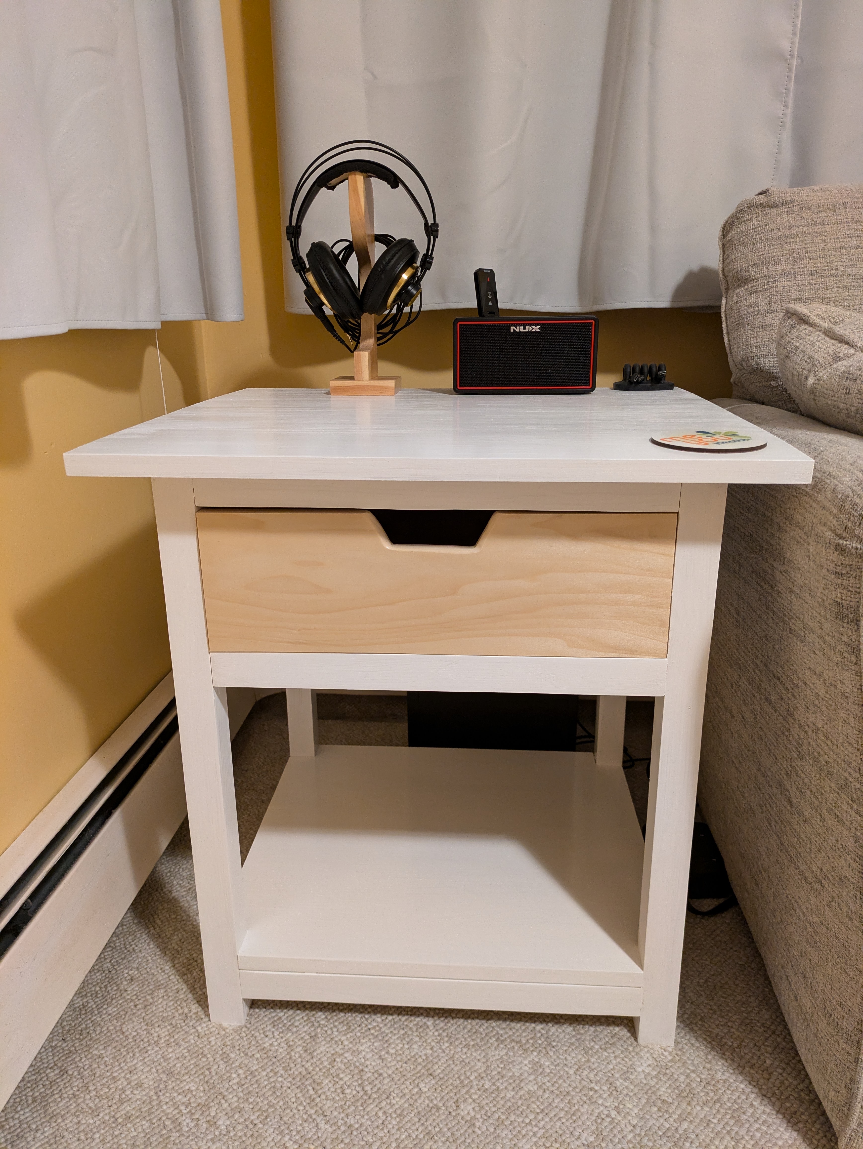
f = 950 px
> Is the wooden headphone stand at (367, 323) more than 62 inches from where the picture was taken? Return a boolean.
False
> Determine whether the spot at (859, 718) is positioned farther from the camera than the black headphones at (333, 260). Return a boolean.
False
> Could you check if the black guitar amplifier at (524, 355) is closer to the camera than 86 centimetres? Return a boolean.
False
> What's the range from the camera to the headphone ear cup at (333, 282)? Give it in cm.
108.9 centimetres
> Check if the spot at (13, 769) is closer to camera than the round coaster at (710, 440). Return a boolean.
False
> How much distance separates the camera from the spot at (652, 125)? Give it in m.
1.265 metres
